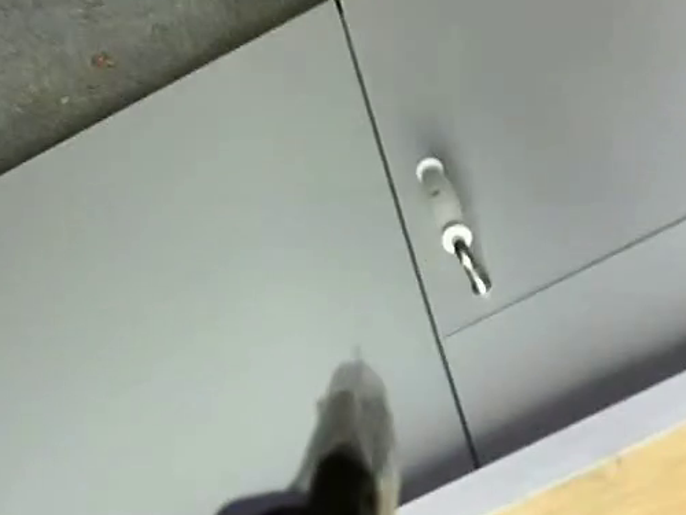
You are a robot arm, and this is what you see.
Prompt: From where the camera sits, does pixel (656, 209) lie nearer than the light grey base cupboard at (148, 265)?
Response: yes

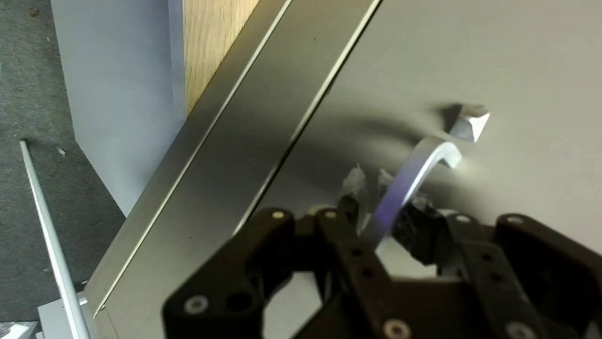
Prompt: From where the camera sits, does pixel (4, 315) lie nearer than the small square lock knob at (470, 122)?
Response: no

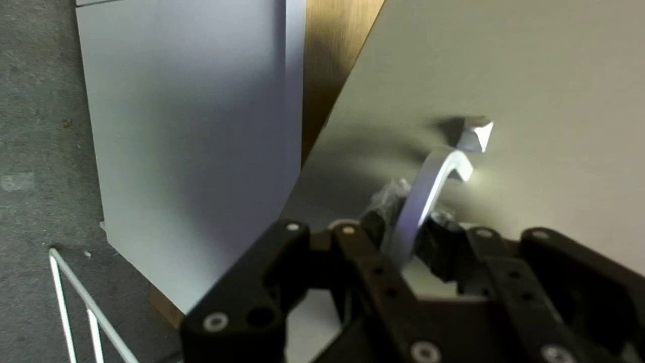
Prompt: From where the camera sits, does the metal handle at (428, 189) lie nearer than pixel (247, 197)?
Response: yes

